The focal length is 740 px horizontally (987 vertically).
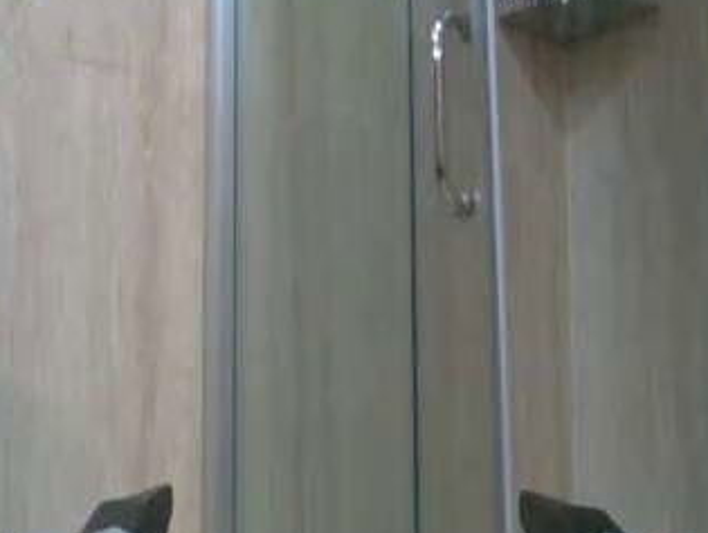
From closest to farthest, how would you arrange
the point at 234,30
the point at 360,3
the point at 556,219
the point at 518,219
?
the point at 360,3 → the point at 234,30 → the point at 518,219 → the point at 556,219

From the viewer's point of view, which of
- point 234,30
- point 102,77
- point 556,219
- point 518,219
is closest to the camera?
point 102,77

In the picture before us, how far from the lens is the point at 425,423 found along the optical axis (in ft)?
2.367

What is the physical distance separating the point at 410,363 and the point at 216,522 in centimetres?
38.4

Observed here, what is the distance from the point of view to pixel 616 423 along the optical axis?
1435 mm

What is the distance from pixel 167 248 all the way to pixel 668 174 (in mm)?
945

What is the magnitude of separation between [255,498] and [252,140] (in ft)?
1.235

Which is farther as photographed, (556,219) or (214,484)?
(556,219)

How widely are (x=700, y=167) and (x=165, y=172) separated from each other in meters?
0.958

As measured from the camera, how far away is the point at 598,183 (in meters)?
1.507

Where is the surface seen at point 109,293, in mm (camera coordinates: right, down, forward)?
(-316, 25, 922)

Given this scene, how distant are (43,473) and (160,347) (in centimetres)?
18.8

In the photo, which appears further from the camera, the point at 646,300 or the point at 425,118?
the point at 646,300

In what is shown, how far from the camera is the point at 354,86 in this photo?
0.851m

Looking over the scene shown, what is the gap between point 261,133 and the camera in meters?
1.043

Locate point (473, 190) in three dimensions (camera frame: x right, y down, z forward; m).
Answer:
(0.114, -0.057, 0.719)

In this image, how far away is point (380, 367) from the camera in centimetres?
77.1

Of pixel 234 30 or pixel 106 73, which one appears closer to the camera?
pixel 106 73

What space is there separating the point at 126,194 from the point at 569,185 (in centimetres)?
96.5

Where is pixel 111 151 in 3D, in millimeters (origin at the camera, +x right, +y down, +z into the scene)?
(-318, -113, 937)

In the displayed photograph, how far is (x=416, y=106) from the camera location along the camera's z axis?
742mm

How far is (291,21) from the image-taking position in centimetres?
102.4

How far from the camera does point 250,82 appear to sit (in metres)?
1.039
